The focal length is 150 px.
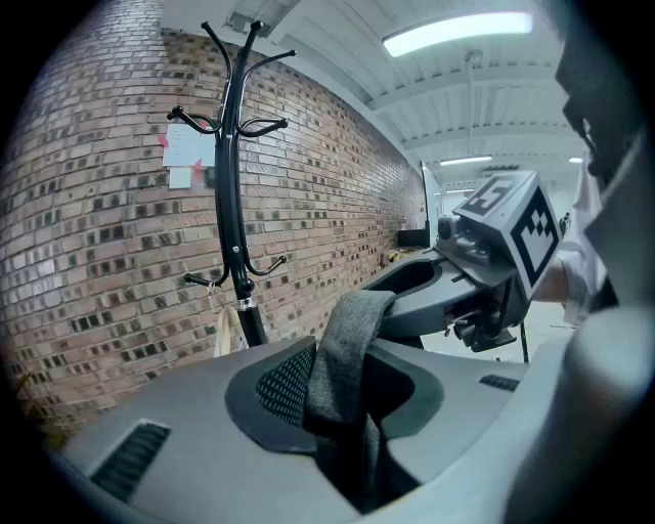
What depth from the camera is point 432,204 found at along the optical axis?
137.1 cm

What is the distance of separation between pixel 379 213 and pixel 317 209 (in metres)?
0.948

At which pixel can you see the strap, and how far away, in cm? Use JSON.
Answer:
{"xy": [344, 348], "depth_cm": 9.2}

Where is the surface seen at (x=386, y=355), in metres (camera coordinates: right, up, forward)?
(0.032, -0.053, 0.075)

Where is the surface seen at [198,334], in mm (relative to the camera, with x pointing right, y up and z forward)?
(-577, -321, 522)

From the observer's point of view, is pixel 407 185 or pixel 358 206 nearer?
pixel 358 206

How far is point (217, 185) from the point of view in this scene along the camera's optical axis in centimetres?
26.4

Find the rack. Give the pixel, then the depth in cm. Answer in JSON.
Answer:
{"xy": [233, 185], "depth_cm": 27.6}

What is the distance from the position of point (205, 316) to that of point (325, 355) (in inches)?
28.69

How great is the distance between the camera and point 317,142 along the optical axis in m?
0.953

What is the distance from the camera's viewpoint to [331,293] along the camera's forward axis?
1.143m

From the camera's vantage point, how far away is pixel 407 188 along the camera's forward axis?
2.534 meters

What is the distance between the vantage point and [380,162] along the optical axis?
1684mm

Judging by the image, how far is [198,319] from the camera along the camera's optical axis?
0.527 metres

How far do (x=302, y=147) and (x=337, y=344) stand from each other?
112.2 cm

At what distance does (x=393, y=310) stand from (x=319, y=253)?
3.111ft

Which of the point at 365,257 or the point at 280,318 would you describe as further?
the point at 365,257

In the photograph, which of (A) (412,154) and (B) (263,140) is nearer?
(B) (263,140)

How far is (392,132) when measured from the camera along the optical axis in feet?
6.819
